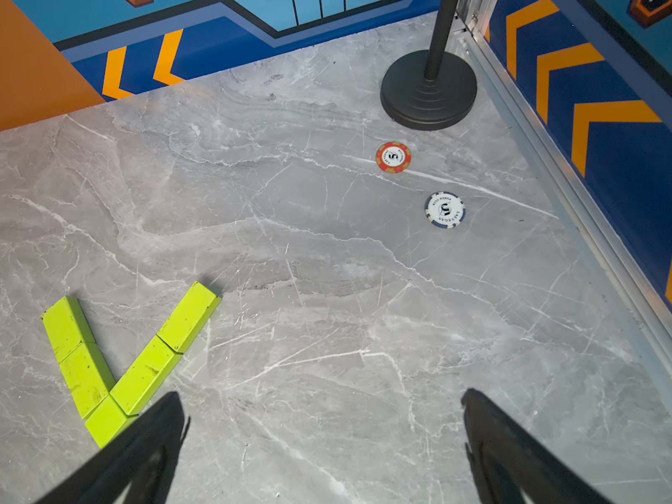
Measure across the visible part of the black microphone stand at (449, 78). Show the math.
Actual span ≈ 10.1 cm
Endpoints: (414, 51), (475, 99)
Span in pixels = √((475 - 414)² + (99 - 51)²) = 78 px
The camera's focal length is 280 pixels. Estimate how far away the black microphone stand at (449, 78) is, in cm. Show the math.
Depth = focal length × actual span / span in pixels = 280 × 10.1 / 78 = 36.3 cm
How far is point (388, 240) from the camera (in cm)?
29.8
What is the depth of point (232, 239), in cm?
32.4
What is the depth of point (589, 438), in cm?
22.0
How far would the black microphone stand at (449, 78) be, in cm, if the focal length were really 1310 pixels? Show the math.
Depth = focal length × actual span / span in pixels = 1310 × 10.1 / 78 = 169.6 cm
